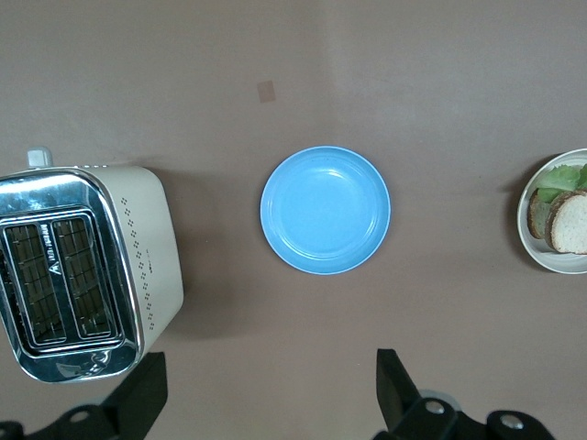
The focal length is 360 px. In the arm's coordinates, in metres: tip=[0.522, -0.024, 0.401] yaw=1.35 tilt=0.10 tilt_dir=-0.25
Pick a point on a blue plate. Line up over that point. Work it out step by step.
Blue plate: at (325, 201)
Where the gripper would land: (290, 216)
Offset right in the image: about 0.054 m
Offset up in the image: about 0.023 m
Image right, in the arm's axes = (cos(yaw), sin(yaw)) = (cos(1.35), sin(1.35)) = (0.219, 0.976)
Image up, in the arm's axes = (-sin(yaw), cos(yaw)) = (-0.976, 0.219)
Move = offset right * image right + offset up * image up = 0.054 * (0.219, 0.976) + 0.023 * (-0.976, 0.219) = (-0.011, 0.058) m
Goal = tip + move = (0.522, -0.024) + (-0.011, 0.058) = (0.511, 0.034) m
Distance to move = sqrt((-0.011)^2 + 0.058^2) = 0.059 m
Lined up to begin with (within 0.02 m)? 0.059 >= 0.02, so no
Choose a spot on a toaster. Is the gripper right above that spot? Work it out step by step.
Toaster: at (93, 288)
Where the gripper would land: (290, 216)
Offset right in the image: about -0.231 m
Offset up in the image: about -0.056 m
Image right, in the arm's axes = (cos(yaw), sin(yaw)) = (cos(1.35), sin(1.35)) = (0.219, 0.976)
Image up, in the arm's axes = (-sin(yaw), cos(yaw)) = (-0.976, 0.219)
Move = offset right * image right + offset up * image up = -0.231 * (0.219, 0.976) + (-0.056) * (-0.976, 0.219) = (0.004, -0.238) m
Goal = tip + move = (0.522, -0.024) + (0.004, -0.238) = (0.526, -0.262) m
Distance to move = sqrt(0.004^2 + (-0.238)^2) = 0.238 m
Lined up (within 0.02 m)? 0.238 >= 0.02, so no
